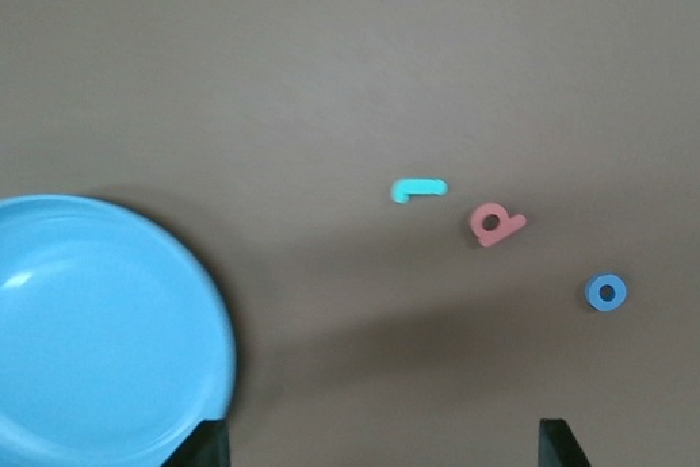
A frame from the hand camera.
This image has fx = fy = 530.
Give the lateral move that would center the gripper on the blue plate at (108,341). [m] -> Roughly 0.187 metres to the left.
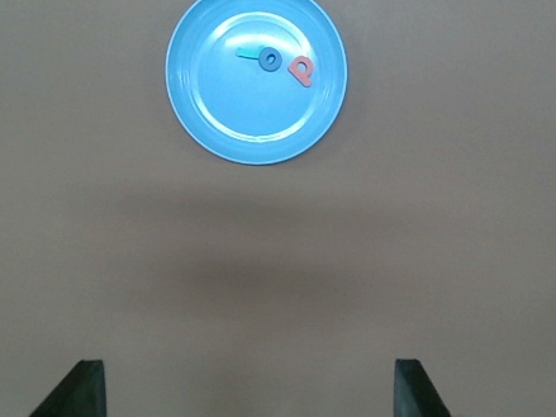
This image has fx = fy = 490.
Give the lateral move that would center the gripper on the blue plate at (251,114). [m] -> Roughly 0.026 metres to the left.
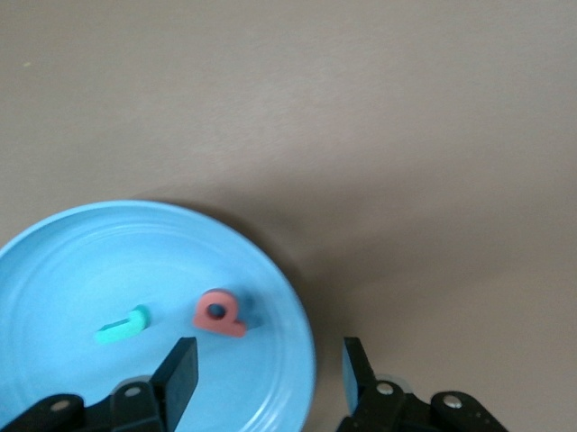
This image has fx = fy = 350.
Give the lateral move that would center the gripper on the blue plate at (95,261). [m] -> Roughly 0.104 metres to the left.
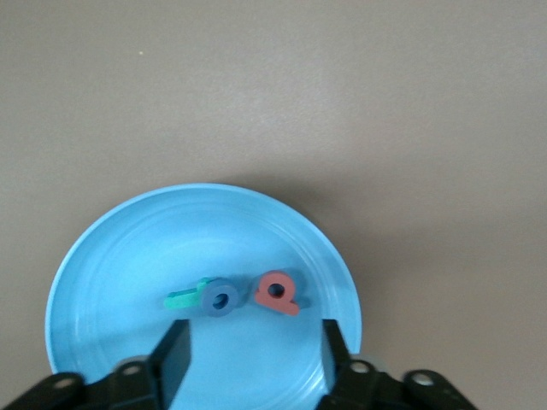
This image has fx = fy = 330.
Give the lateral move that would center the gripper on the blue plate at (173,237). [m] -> Roughly 0.056 metres to the left.
